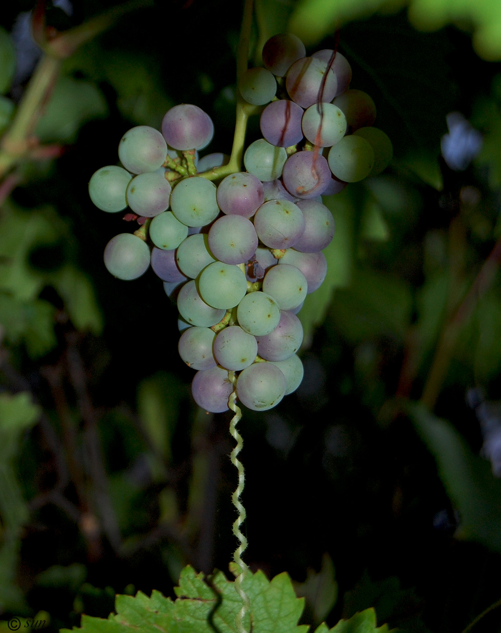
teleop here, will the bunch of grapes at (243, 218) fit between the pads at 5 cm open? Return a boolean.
false
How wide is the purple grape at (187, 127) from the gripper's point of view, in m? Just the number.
0.017
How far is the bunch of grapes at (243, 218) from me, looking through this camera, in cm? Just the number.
23.4
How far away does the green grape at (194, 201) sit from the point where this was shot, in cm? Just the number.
23.6
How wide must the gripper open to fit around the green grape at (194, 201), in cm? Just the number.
1.6
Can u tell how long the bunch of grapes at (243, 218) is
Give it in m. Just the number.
0.120
